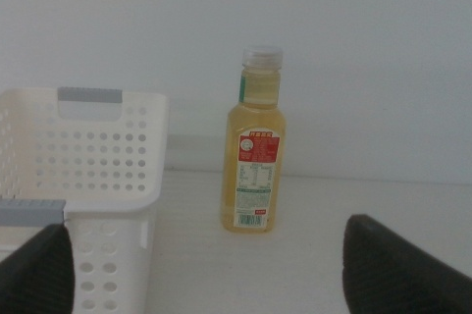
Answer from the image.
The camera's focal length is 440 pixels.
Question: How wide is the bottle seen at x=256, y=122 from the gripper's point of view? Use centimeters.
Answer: approximately 5.8 cm

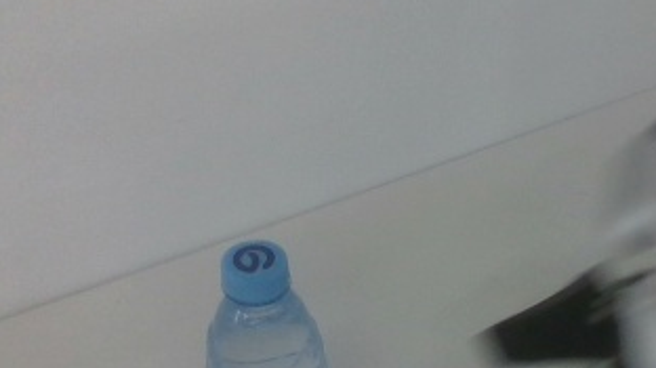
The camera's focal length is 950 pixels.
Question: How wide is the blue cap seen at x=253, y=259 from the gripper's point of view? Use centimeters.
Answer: approximately 3.1 cm

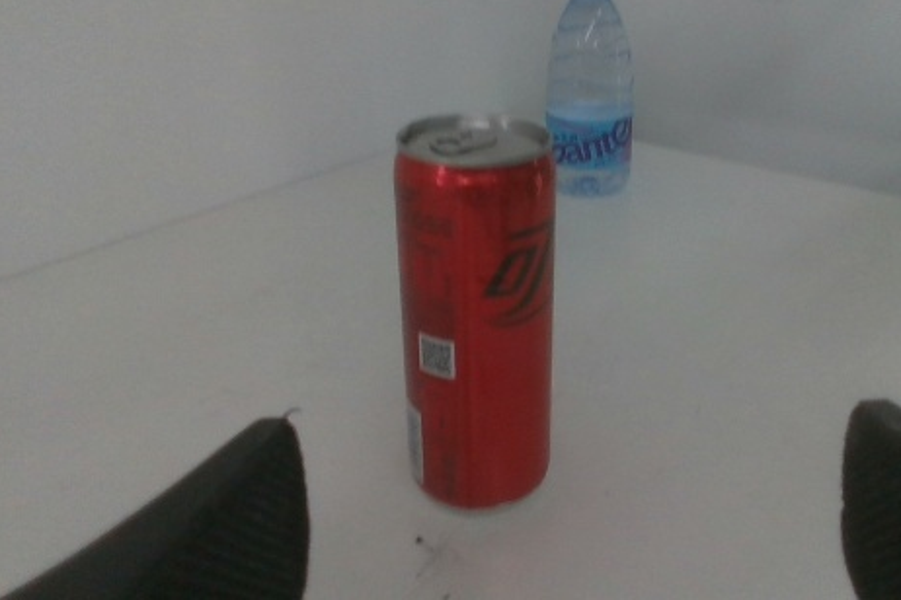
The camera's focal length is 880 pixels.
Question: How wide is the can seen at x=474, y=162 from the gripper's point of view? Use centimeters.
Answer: approximately 5.2 cm

